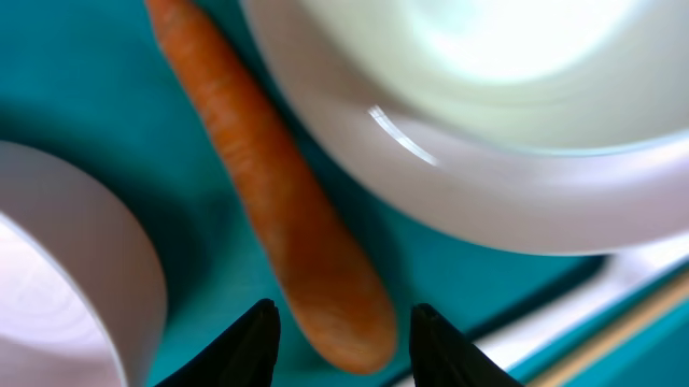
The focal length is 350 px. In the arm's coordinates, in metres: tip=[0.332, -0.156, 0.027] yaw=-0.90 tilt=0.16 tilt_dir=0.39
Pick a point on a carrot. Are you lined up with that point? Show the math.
Carrot: at (340, 305)
Spot straight below the gripper: (341, 304)
Error right in the picture ≈ 0.000 m
Error up in the picture ≈ 0.000 m
Picture right, in the arm's axes = (cos(yaw), sin(yaw)) = (cos(-0.90), sin(-0.90)) = (0.622, -0.783)
Picture up, in the arm's axes = (-sin(yaw), cos(yaw)) = (0.783, 0.622)
Move = error right × picture right + error up × picture up = 0.000 × (0.622, -0.783) + 0.000 × (0.783, 0.622) = (0.000, 0.000) m
Goal = tip + move = (0.332, -0.156) + (0.000, 0.000) = (0.332, -0.156) m
Distance to move = √(0.000² + 0.000²) = 0.000 m
Lined up (within 0.02 m)? 0.000 < 0.02, so yes
